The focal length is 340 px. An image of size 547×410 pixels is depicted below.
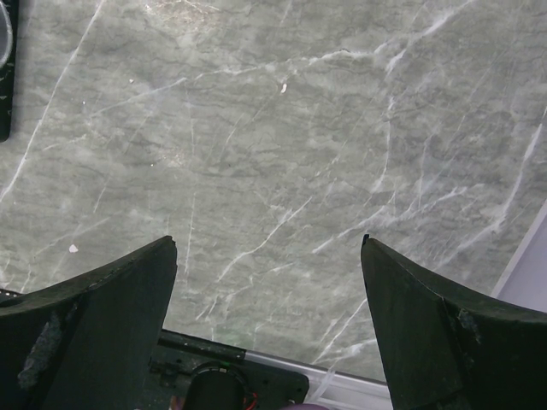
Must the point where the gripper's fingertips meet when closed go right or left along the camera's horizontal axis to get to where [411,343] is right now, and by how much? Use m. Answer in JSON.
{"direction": "right", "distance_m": 0.041}

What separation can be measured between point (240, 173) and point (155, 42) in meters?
0.13

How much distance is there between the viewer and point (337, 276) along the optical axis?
342 millimetres

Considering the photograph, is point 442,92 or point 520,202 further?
point 520,202

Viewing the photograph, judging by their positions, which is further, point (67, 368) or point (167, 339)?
point (167, 339)

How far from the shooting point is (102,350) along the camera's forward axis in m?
0.09

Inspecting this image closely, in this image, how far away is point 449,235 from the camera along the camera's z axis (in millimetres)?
323

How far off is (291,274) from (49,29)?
302 mm

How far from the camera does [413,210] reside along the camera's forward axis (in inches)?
12.42

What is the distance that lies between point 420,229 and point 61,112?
0.35 metres

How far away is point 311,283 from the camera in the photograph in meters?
0.34

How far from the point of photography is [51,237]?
33.7 centimetres

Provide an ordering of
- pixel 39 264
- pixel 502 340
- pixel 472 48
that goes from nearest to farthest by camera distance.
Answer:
1. pixel 502 340
2. pixel 472 48
3. pixel 39 264

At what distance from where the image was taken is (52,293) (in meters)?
0.08

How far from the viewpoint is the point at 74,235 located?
0.34 m

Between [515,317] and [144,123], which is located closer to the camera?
[515,317]

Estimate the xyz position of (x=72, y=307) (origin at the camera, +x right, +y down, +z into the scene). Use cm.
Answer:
(-4.8, 2.4, 7.6)

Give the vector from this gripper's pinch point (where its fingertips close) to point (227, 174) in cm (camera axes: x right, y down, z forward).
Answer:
(-4.2, -4.5, 16.0)

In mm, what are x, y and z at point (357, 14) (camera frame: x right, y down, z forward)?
(61, -148, 262)

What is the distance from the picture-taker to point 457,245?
327 mm

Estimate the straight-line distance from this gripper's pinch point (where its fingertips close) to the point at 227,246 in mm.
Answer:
192

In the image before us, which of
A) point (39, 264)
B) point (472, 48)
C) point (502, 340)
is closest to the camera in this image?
point (502, 340)

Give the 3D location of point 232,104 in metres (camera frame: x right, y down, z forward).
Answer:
(-0.041, -0.084, 0.288)

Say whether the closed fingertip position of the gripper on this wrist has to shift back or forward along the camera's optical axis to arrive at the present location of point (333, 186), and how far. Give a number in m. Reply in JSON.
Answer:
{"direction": "forward", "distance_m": 0.161}

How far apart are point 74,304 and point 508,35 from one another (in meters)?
0.33

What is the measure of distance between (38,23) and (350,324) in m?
0.40

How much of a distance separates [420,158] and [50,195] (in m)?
0.35
